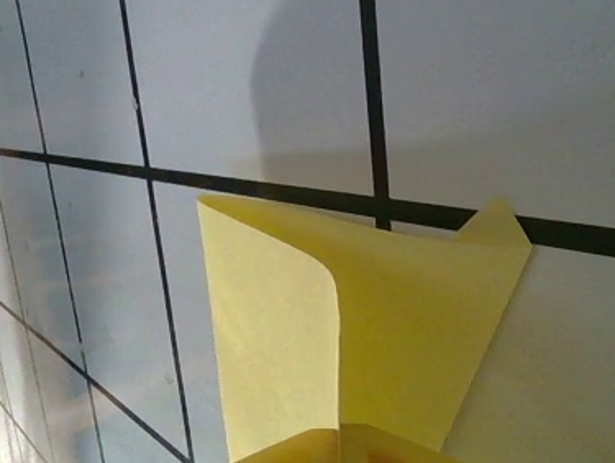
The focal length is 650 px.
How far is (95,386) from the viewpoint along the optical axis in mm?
291

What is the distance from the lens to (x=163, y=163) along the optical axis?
0.186 metres

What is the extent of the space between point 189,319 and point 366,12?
0.116m

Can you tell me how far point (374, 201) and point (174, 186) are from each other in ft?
0.268

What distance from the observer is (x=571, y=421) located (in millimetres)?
96

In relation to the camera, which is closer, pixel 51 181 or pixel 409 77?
pixel 409 77

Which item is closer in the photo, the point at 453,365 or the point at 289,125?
the point at 453,365

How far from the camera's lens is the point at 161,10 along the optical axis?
0.548 ft

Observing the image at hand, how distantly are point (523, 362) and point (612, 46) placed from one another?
1.92 inches

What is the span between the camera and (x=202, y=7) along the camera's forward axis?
151mm

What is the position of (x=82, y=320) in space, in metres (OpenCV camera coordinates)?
(-0.097, 0.039, 0.283)

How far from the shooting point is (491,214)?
0.099 metres

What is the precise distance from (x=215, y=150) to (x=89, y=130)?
86mm

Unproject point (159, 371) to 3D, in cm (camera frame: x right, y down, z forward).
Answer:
(-5.1, 4.8, 22.5)

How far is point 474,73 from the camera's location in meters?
0.096

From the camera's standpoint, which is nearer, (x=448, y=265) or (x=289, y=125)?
(x=448, y=265)

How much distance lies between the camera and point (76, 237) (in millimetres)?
265

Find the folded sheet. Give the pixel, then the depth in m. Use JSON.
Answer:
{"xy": [364, 307], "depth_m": 0.118}
